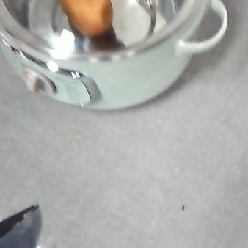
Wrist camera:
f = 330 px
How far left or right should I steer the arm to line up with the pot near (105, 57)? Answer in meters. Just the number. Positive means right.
-0.054
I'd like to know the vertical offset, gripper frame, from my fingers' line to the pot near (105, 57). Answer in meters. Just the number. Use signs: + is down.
-0.041
